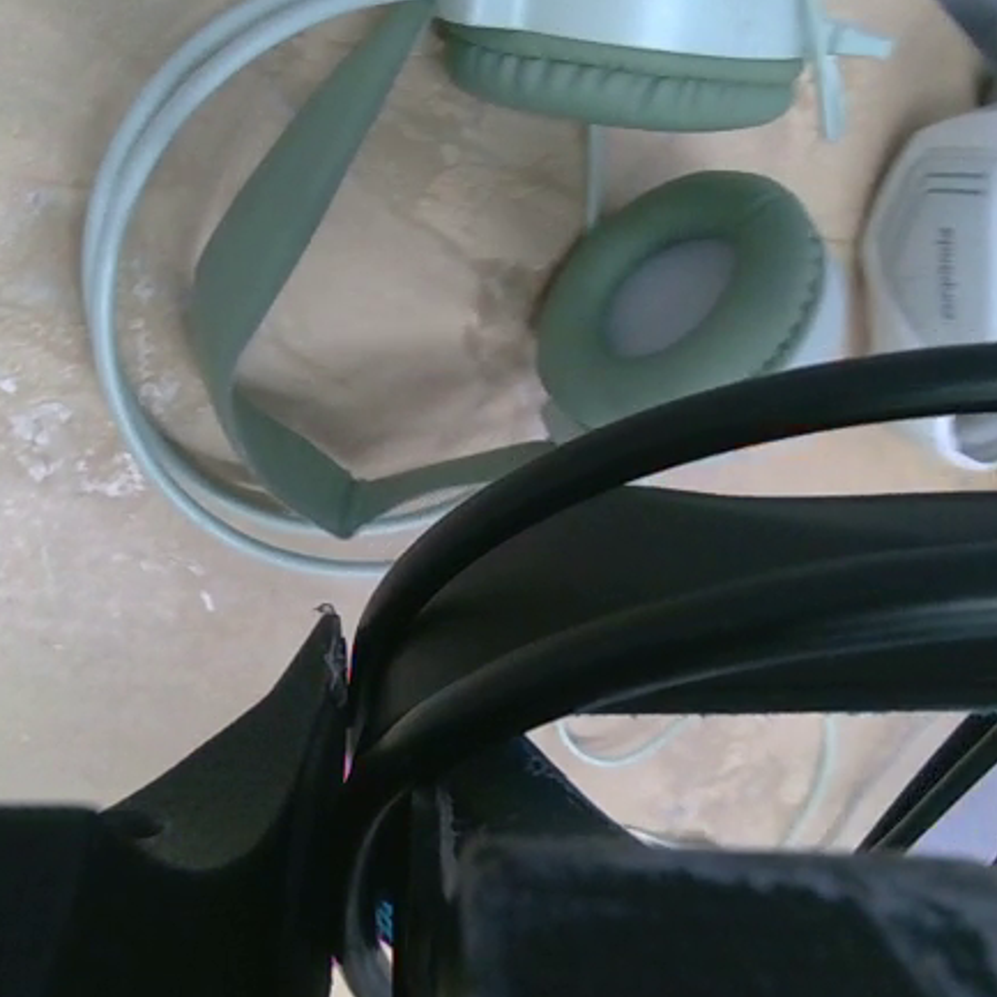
What's the span of the ear cup seen at (613, 86) along its longest direction? [mm] Answer in JSON. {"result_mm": 92}
Exceeds 40 mm in width: the ear cup seen at (613, 86)? Answer in JSON. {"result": false}
Work out how far the ear cup seen at (613, 86) is from the camera's viewpoint. [mm] Answer in JSON. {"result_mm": 246}
